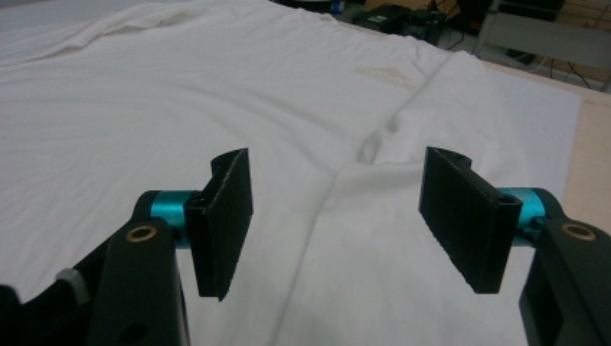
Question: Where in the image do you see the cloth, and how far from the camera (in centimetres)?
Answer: x=180, y=87, 33.7 cm

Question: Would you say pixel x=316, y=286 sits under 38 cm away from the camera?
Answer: Yes

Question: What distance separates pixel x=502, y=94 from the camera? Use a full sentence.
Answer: Pixel x=502, y=94 appears at a camera distance of 35.1 cm.

